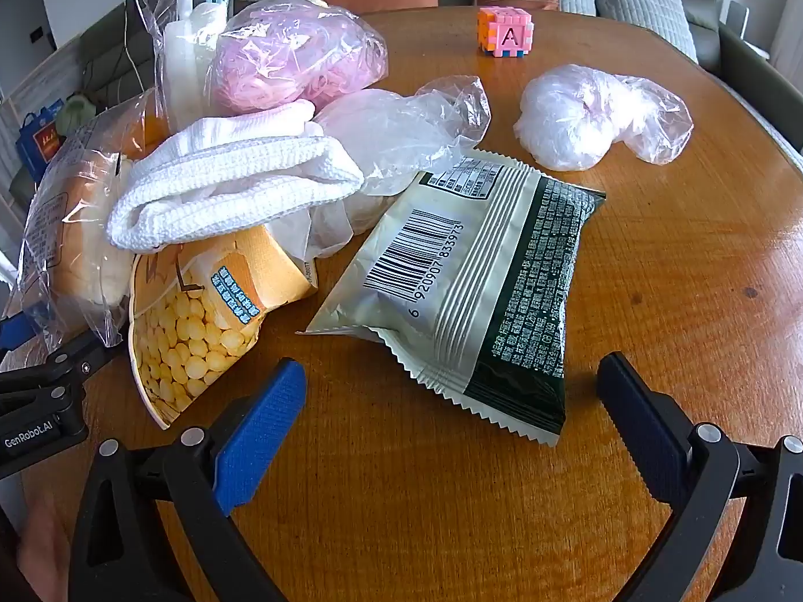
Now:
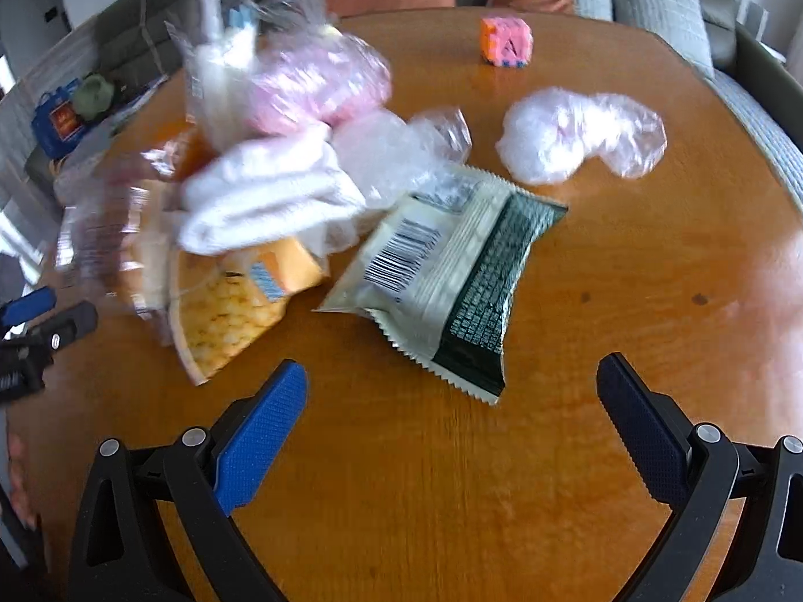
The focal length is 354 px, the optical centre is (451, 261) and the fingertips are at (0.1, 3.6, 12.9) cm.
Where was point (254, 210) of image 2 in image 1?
[214, 189]
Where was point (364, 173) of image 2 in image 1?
[361, 150]
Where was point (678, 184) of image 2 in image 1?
[704, 172]
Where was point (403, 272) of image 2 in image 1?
[418, 275]
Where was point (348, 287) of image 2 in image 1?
[343, 300]
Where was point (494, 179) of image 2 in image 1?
[517, 164]
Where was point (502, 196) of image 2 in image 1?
[534, 179]
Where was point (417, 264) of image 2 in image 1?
[437, 264]
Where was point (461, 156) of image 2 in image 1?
[478, 136]
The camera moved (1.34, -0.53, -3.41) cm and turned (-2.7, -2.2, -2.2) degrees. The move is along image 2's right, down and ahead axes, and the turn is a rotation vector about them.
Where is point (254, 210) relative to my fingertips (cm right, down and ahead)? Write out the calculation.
Match in image 1: (214, 189)
Lens distortion: too large to triangulate
Estimated depth ≈ 10.6 cm
Right of the camera ≈ -6.7 cm
Down from the camera ≈ -1.7 cm
Offset = (right, down, depth) - fingertips = (-6.7, -1.7, 10.6) - (0.1, 3.6, 12.9) = (-6.8, -5.3, -2.3) cm
Between the fingers? no
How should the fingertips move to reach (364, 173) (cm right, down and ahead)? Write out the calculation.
Match in image 1: (361, 150)
Lens distortion: small
Without the rotation = (361, 150) rotated by (2.7, 2.2, 2.2) degrees = (379, 129)
Shift in y = 129 - 173 = -44 px
Pixels from centre = 129 - 261 = -132 px
Depth = (focal length * move down - pixels from centre * move ahead) / shift = (354 * (-0.53) - (-132) * (-3.41)) / (-44) = (-187.62 - 450.12) / (-44) = -637.74 / (-44) = 14.5 cm
Right of the camera ≈ -3.7 cm
Down from the camera ≈ -3.7 cm
Offset = (right, down, depth) - fingertips = (-3.7, -3.7, 14.5) - (0.1, 3.6, 12.9) = (-3.8, -7.3, 1.6) cm
Between the fingers? no
